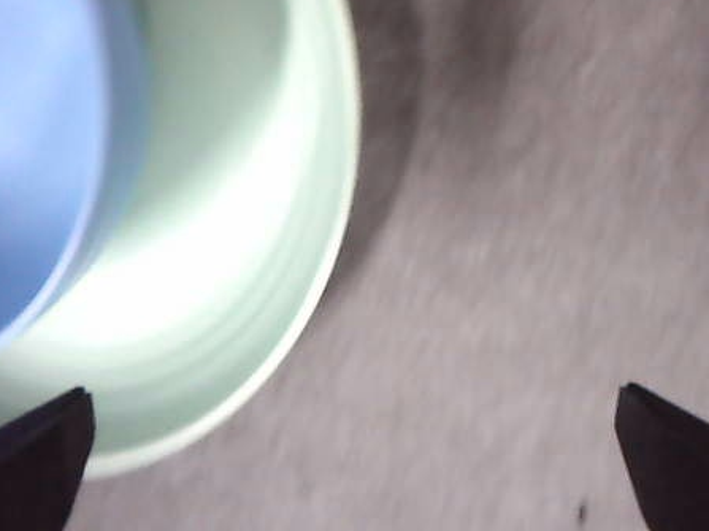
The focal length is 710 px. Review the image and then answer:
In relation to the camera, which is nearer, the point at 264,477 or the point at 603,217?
the point at 603,217

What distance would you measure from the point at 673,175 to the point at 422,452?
0.105m

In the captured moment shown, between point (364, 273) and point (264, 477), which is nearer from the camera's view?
point (364, 273)

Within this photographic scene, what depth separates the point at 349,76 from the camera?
17.3 cm

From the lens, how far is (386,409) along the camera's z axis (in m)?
0.215

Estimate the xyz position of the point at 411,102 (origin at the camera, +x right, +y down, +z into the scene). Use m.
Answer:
(0.016, -0.045, 0.196)

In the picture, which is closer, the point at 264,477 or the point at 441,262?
the point at 441,262

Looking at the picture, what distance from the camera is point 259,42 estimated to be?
202 millimetres

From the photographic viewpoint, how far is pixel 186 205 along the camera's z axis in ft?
0.707

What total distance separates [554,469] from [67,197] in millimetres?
167

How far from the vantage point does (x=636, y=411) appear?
0.373 feet

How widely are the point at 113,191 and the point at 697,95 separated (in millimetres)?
147

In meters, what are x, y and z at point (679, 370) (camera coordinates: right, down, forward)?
(0.087, 0.028, 0.193)

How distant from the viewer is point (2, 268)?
20.3cm

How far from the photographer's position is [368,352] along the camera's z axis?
0.213 metres

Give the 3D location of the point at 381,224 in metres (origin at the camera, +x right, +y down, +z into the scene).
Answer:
(0.008, -0.012, 0.205)

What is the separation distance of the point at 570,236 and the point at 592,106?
35 mm

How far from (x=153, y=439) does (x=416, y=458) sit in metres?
0.077

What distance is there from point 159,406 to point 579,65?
15.5 cm

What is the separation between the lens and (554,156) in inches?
7.48

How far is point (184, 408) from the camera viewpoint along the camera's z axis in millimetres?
212
